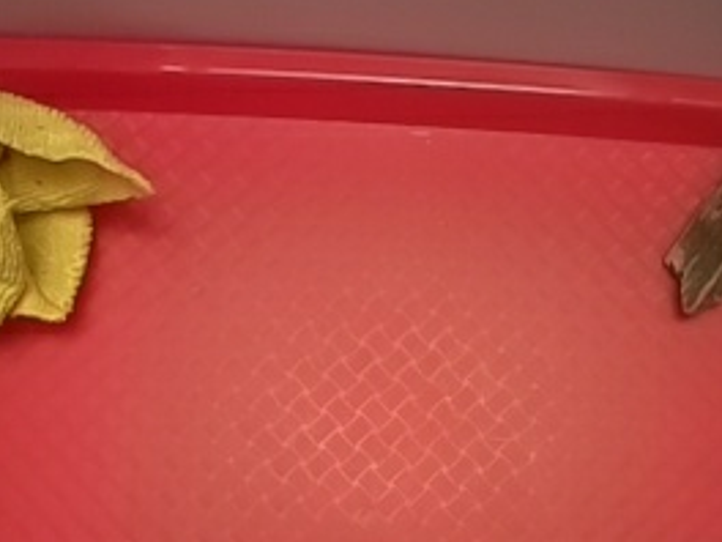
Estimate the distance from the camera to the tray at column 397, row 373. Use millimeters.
306 millimetres
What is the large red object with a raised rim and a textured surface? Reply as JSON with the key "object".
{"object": "tray"}
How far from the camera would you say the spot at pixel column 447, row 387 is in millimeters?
305 millimetres
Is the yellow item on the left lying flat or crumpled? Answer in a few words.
Crumpled and folded
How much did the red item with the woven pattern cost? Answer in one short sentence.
I can't tell its price from the photo.
